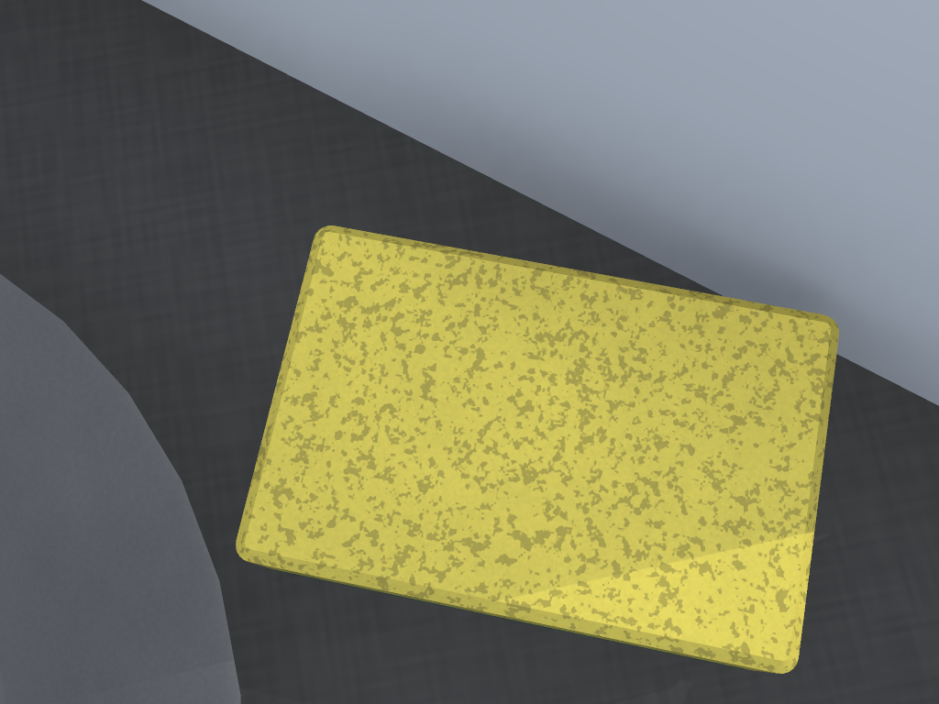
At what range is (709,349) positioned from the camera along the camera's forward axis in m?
0.18

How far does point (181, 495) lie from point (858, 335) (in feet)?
0.41

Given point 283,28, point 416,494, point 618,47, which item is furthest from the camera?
point 283,28

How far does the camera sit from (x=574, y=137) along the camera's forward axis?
0.19 meters

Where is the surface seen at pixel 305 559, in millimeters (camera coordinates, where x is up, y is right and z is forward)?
(-34, -27, 179)

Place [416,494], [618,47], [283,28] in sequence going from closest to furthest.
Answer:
[618,47]
[416,494]
[283,28]

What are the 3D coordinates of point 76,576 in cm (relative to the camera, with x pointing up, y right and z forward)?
(-4.0, -7.1, 19.5)

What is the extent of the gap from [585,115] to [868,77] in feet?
0.18

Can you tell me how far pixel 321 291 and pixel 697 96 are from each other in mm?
73

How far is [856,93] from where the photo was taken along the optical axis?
136mm

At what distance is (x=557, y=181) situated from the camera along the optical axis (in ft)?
0.69

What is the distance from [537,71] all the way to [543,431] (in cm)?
5.9

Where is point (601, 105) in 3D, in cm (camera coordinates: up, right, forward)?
(3.9, 2.1, 17.3)

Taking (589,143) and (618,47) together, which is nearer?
(618,47)

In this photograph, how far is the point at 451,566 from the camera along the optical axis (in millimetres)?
178

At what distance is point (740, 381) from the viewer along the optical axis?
0.18 meters

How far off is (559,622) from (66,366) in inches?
3.91

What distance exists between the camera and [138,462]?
0.19m

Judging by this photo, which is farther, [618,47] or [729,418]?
[729,418]

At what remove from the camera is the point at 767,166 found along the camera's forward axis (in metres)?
0.16

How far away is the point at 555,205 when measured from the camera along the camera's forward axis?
0.22 meters

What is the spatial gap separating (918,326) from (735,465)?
0.130 ft

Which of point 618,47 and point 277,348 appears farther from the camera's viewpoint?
point 277,348
